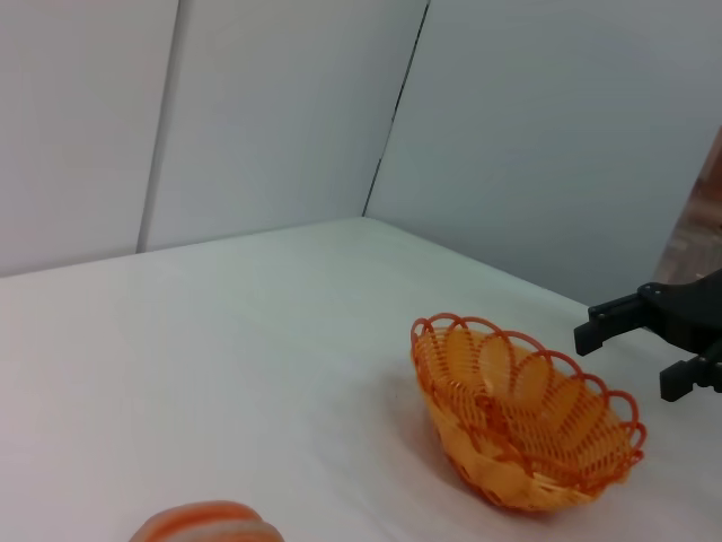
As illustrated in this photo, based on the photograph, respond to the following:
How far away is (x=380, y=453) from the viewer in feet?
1.257

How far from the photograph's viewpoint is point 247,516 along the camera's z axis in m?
0.252

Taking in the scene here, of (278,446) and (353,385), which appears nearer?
(278,446)

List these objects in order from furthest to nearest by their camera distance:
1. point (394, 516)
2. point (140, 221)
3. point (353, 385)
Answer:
1. point (140, 221)
2. point (353, 385)
3. point (394, 516)

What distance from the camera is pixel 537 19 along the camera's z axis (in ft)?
2.514

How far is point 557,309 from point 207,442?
49.3 centimetres

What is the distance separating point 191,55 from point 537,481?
0.383m

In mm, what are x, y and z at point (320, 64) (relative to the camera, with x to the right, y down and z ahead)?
(-32, -204, 669)

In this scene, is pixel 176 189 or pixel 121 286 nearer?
pixel 121 286

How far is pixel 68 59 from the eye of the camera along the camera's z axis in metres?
0.431

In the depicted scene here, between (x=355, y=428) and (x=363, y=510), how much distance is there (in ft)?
0.235

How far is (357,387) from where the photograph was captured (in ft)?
1.466

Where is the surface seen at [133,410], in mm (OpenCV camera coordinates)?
(-113, 70, 357)

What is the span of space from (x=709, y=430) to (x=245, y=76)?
472 millimetres

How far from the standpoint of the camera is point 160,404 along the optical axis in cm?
36.8

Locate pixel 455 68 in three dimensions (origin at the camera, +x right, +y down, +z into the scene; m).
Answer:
(0.120, -0.244, 0.816)

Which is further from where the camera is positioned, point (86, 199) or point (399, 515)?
point (86, 199)

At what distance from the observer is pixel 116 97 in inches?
18.72

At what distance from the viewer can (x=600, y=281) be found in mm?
800

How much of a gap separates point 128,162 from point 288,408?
0.232 m

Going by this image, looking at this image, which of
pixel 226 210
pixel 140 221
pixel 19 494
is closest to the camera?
pixel 19 494

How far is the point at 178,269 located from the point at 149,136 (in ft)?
0.348

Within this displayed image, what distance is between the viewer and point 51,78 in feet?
1.399
